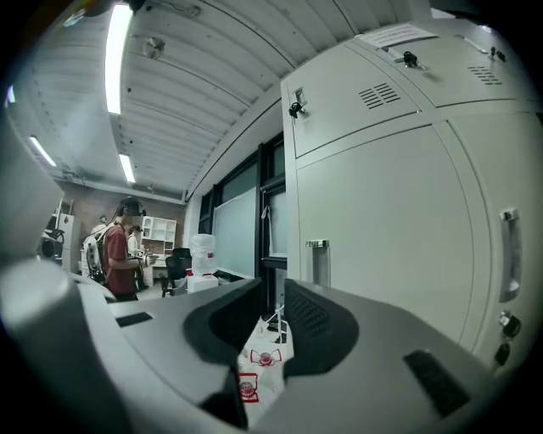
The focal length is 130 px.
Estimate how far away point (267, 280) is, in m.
1.35
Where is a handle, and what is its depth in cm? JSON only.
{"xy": [318, 258], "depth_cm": 19.9}
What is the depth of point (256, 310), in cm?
9.3
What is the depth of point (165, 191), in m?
3.35
